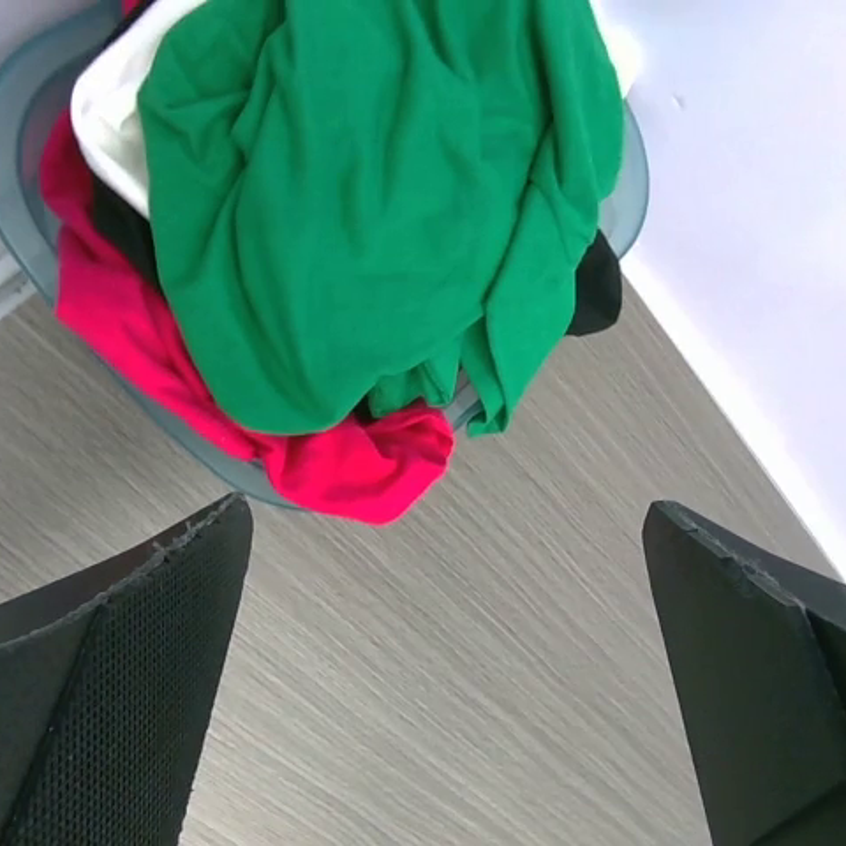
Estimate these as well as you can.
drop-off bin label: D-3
How far must you still advance to be level with the basket at (6, 164), in cm? about 18.7 cm
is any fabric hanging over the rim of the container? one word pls Yes
What left-right shift would put the TCP in line with the basket at (6, 164), in cm? left 18.8 cm
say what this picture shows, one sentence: A wrist camera view of a bluish-grey container piled with green, pinkish-red, white and black cloth, with two dark gripper fingers in the foreground.
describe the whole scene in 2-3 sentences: A rounded, bluish-grey container full of crumpled cloth sits at the top of the view, with a green piece on top and pinkish-red, white and black fabric around it. The surface below is grey-brown with a streaky wood-like grain, and there is a white area along the right side. Two dark gripper fingers reach in from the lower left and right, with nothing held between them.
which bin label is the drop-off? The drop-off bin is labelled D-3.
